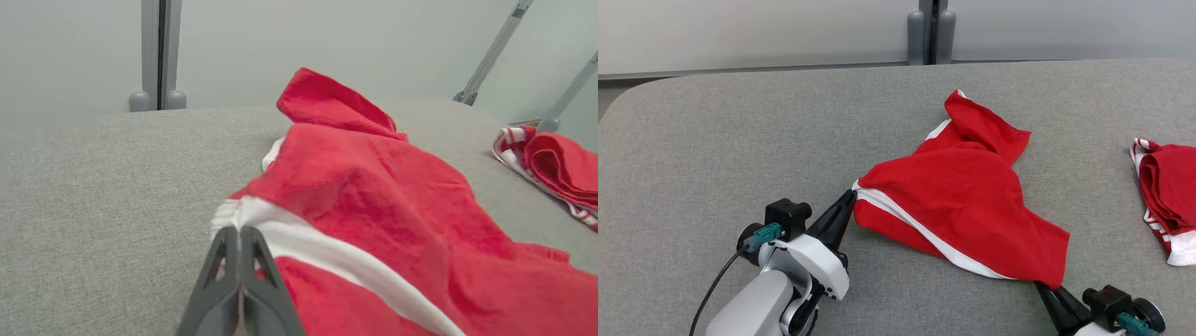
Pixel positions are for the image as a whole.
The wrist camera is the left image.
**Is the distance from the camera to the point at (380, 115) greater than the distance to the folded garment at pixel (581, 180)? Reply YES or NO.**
NO.

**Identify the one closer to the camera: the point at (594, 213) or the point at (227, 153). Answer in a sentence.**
Out of the point at (594, 213) and the point at (227, 153), closest to the camera is the point at (227, 153).

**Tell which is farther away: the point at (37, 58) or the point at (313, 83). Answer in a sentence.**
Seen from the camera, of the point at (37, 58) and the point at (313, 83) the further one is the point at (37, 58).

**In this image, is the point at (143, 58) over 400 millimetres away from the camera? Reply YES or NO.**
YES.

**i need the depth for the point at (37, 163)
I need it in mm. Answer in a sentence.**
The camera depth at the point at (37, 163) is 219 millimetres.

